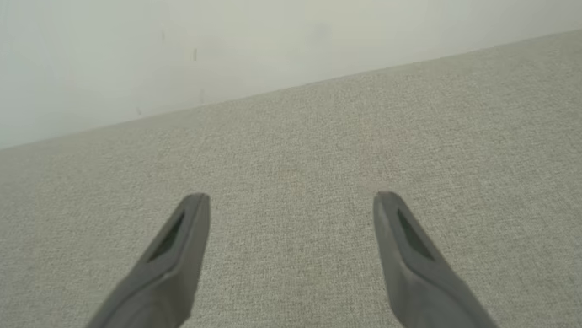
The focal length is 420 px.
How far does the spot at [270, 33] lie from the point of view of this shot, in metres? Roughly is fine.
About 0.55 metres.

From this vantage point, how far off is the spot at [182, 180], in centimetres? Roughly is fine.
Looks like 31 centimetres.

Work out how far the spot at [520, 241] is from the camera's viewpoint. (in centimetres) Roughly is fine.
The camera is 20 centimetres from the spot at [520, 241].

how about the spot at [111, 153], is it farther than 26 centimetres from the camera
Yep.

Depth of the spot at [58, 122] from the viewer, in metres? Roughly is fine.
About 0.65 metres from the camera.

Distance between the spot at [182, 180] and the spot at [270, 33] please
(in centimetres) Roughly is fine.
It comes to 31 centimetres.

